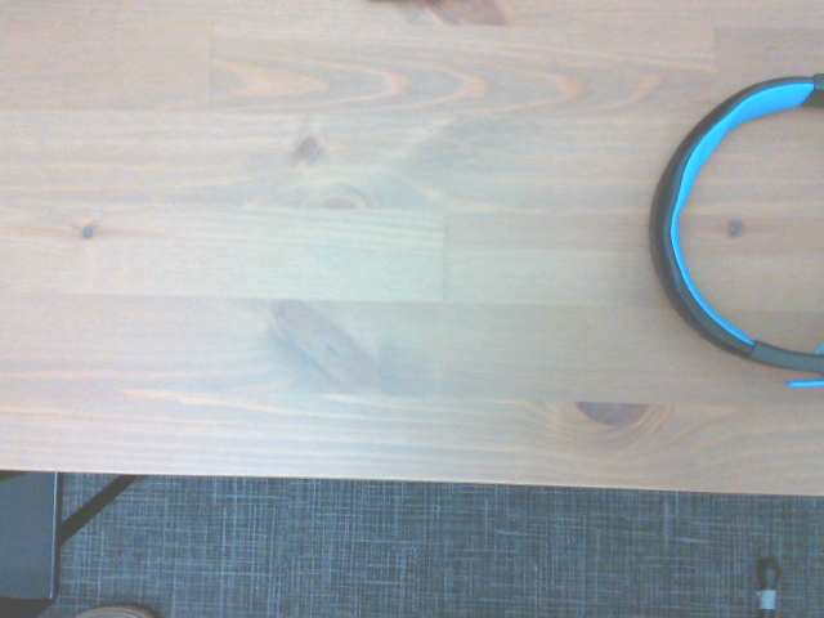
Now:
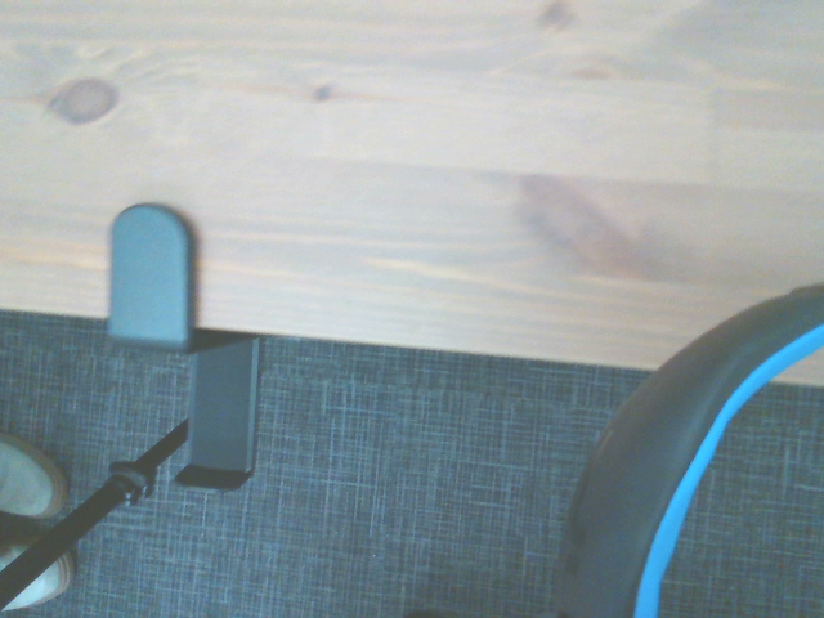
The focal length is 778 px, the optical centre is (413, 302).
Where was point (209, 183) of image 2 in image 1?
out of view
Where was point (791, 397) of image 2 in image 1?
hidden
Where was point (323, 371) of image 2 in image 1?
hidden
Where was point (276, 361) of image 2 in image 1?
hidden
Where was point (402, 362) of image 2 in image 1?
hidden
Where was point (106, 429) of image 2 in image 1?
out of view
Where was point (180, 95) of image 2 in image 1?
out of view
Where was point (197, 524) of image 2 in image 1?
out of view
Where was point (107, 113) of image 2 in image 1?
out of view
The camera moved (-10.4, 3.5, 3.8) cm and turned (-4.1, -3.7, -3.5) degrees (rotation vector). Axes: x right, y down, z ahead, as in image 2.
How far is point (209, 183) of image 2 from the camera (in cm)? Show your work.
In image 1: out of view, so can't triangulate
Depth: about 37.8 cm
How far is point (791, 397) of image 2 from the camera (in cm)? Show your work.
In image 1: hidden, so can't triangulate
Depth: about 116.3 cm
